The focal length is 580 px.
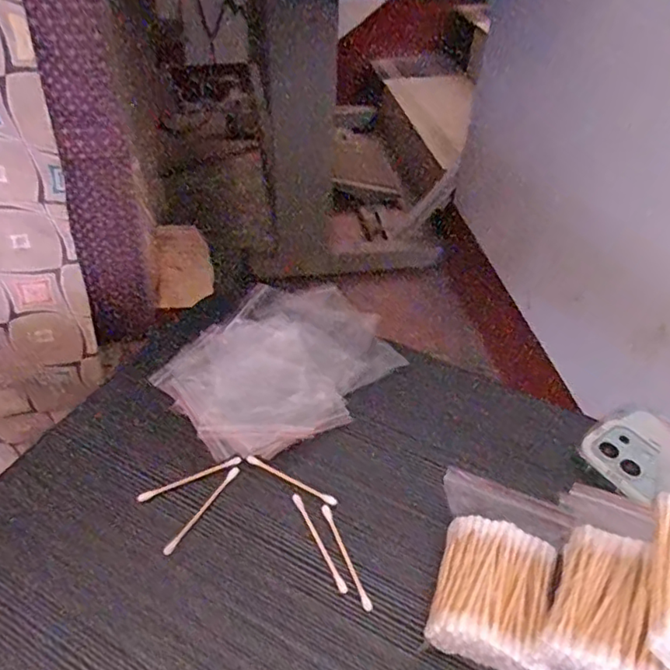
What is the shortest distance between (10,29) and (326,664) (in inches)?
17.70

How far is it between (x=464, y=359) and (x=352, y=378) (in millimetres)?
708

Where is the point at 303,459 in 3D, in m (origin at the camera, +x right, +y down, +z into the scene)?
(-0.022, 0.086, 0.400)

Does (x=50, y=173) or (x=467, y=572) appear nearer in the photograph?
(x=467, y=572)

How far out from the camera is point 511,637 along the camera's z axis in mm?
294

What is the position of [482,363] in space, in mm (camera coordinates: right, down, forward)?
(279, 54, 1096)

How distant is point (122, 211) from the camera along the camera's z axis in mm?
522

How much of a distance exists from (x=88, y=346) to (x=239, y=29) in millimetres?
420

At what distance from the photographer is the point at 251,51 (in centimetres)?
73.8

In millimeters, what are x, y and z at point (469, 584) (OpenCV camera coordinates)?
(73, 135, 313)

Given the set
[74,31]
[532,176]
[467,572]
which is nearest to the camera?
[467,572]

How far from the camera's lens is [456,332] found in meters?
1.156

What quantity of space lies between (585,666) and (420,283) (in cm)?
105.0

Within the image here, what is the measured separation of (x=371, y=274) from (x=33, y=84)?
93.3cm

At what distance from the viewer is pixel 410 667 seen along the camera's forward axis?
31.0 cm

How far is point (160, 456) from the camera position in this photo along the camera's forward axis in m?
0.393

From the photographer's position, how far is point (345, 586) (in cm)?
34.2

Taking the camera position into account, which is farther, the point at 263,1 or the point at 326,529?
the point at 263,1

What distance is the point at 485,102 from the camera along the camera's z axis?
1.112m

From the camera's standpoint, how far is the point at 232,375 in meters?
0.439

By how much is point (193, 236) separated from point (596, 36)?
0.792 m

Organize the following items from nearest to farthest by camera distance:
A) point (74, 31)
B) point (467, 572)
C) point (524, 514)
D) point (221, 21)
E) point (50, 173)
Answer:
point (467, 572)
point (524, 514)
point (74, 31)
point (50, 173)
point (221, 21)

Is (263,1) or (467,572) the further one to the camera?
(263,1)
